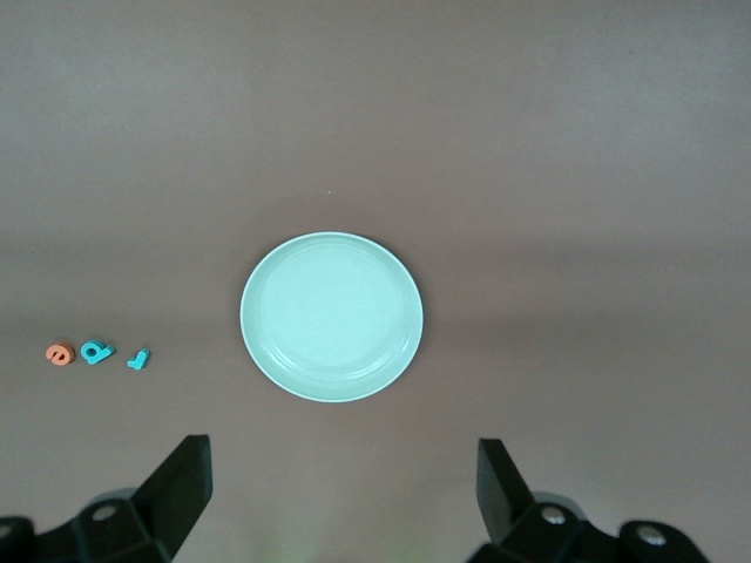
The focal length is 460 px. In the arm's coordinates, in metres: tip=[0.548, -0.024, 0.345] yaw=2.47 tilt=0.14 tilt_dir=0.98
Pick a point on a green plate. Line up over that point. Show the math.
Green plate: at (331, 318)
Where the gripper would land: (361, 258)
Gap right in the image ≈ -0.035 m
Gap up in the image ≈ -0.070 m
Image right, in the arm's axes = (cos(yaw), sin(yaw)) = (cos(2.47), sin(2.47)) = (-0.783, 0.622)
Image up, in the arm's axes = (-sin(yaw), cos(yaw)) = (-0.622, -0.783)
Move = gap right × image right + gap up × image up = -0.035 × (-0.783, 0.622) + (-0.070) × (-0.622, -0.783) = (0.071, 0.033) m
Target = tip + move = (0.548, -0.024) + (0.071, 0.033) = (0.619, 0.009) m
Distance to move = √(0.071² + 0.033²) = 0.078 m
Lined up before moving (within 0.02 m)? 0.078 ≥ 0.02, so no
